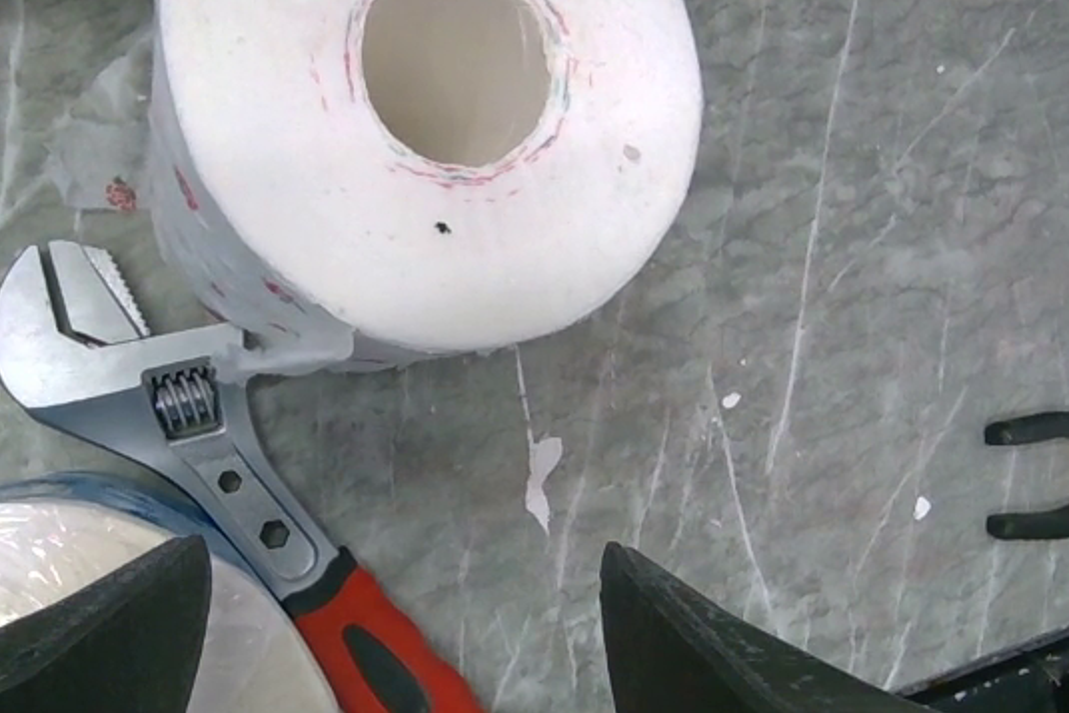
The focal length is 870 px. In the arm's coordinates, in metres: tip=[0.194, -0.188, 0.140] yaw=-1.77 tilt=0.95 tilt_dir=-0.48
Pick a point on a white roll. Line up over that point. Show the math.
White roll: pixel (424, 128)
Spot straight below the gripper: (274, 517)
Error right in the picture ≈ 0.009 m
Error up in the picture ≈ 0.082 m
Picture right, in the arm's axes = (cos(yaw), sin(yaw)) = (cos(-1.77), sin(-1.77)) = (-0.198, -0.980)
Picture up, in the arm's axes = (-sin(yaw), cos(yaw)) = (0.980, -0.198)
Move = error right × picture right + error up × picture up = 0.009 × (-0.198, -0.980) + 0.082 × (0.980, -0.198) = (0.079, -0.025) m
Target = tip + move = (0.194, -0.188) + (0.079, -0.025) = (0.273, -0.213) m
Distance to move = √(0.079² + (-0.025)²) = 0.083 m
Lined up to begin with (within 0.02 m)? 0.083 ≥ 0.02, so no
